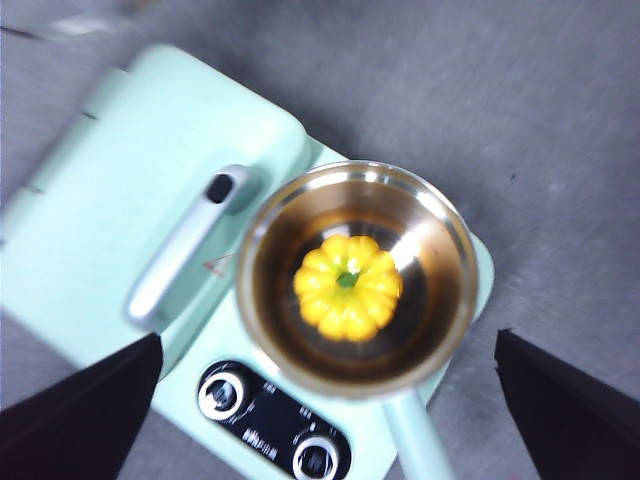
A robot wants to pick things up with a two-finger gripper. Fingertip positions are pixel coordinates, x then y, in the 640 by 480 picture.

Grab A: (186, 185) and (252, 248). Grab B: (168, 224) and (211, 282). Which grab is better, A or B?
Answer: B

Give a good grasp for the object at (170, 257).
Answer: [[163, 222], [228, 270]]

